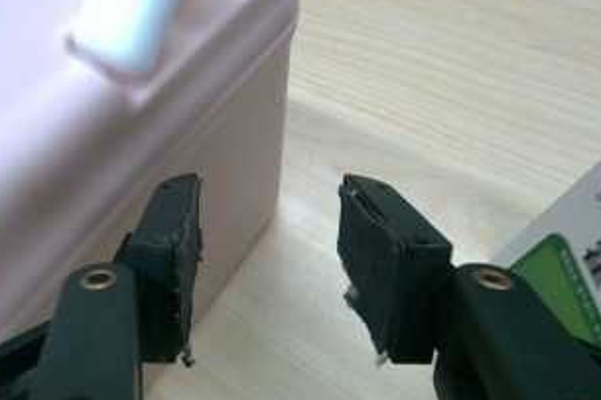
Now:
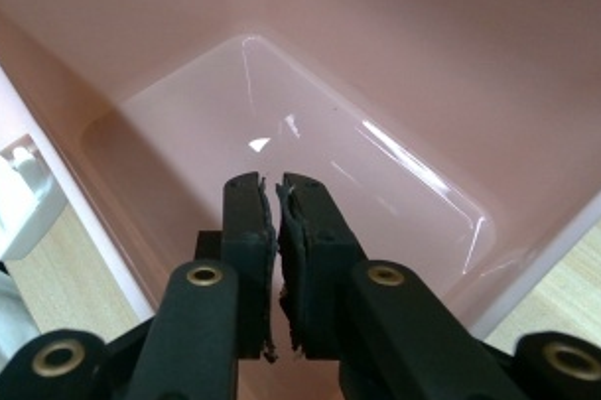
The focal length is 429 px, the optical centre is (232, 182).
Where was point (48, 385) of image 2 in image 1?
on the gripper
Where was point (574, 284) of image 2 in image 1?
[326, 229]
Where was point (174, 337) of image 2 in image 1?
on the gripper
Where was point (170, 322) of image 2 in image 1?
on the gripper
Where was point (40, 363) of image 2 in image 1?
on the gripper
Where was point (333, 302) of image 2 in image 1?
on the gripper
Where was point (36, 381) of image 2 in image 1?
on the gripper
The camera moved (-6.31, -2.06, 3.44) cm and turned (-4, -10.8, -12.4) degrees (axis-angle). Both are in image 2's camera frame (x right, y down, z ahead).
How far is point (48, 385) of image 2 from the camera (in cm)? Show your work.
Match in image 1: it moves with the camera, so can't triangulate
Depth ≈ 5.3 cm
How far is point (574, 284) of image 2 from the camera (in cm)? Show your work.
Match in image 1: (326, 229)
Lens distortion: small
Corrected for the turn = (326, 229) rotated by (4, 10.8, 12.4) degrees = (404, 230)
Parallax in x = 404 - 574 = -170 px
Pixels from centre = 404 - 232 = 172 px
Depth = (focal length * move right - pixels from centre * move ahead) / parallax = (429 * (-6.31) - 172 * 3.44) / (-170) = (-2706.99 - 591.68) / (-170) = -3298.67 / (-170) = 19.4 cm
